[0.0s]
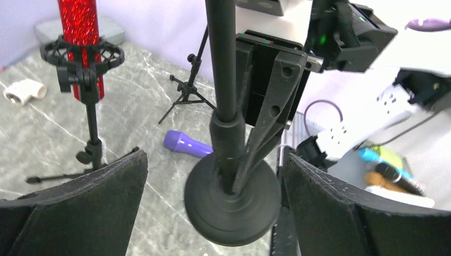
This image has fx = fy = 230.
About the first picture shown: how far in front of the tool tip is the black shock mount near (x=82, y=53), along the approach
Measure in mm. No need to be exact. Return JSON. {"answer_mm": 167}
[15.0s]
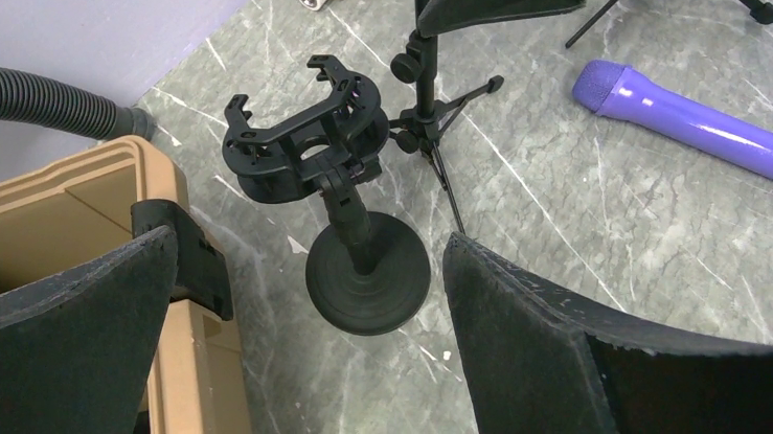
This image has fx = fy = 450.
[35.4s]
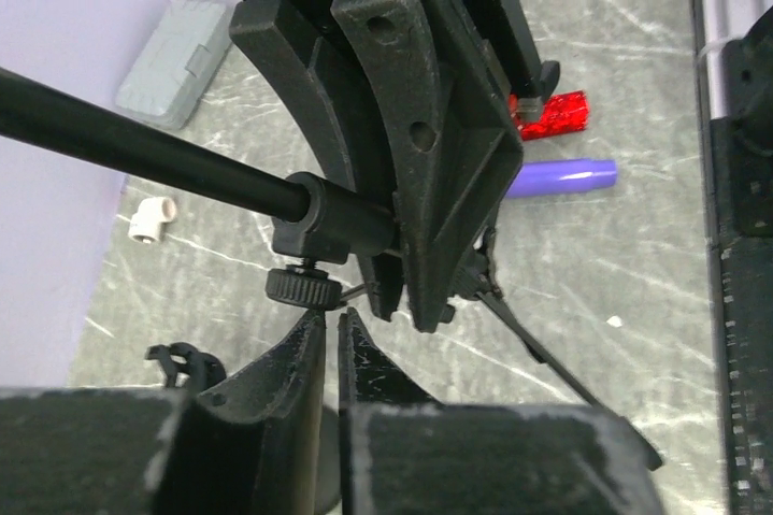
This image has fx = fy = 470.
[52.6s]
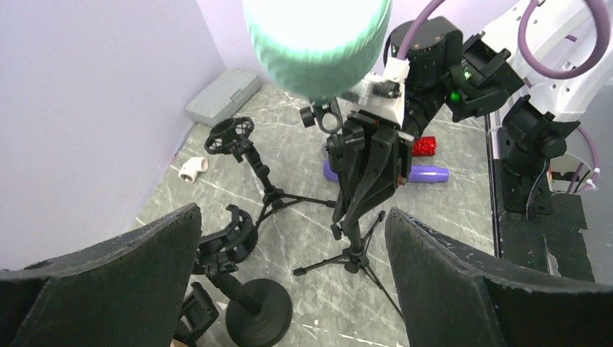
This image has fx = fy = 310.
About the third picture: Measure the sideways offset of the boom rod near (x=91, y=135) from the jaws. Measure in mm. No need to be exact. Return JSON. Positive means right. {"right_mm": -38}
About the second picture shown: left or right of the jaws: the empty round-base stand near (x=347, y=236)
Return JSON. {"answer": "right"}
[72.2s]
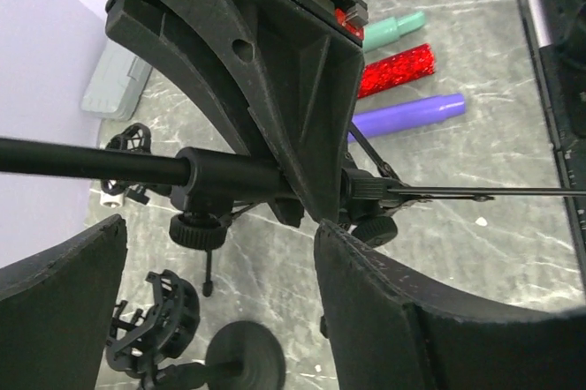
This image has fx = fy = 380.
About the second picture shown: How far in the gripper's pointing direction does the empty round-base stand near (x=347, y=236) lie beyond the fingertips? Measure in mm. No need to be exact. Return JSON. {"answer_mm": 79}
